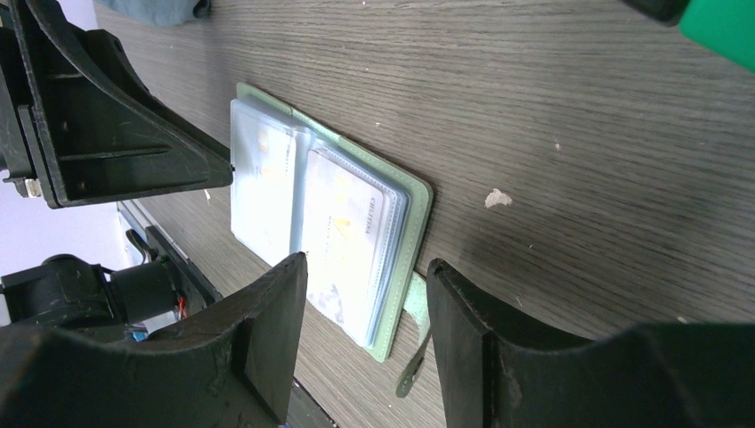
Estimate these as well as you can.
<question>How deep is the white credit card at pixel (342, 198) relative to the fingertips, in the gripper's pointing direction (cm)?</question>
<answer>4.1 cm</answer>
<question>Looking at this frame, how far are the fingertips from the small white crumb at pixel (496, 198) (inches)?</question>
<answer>2.2 in</answer>
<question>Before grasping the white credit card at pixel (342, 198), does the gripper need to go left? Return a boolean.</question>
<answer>true</answer>
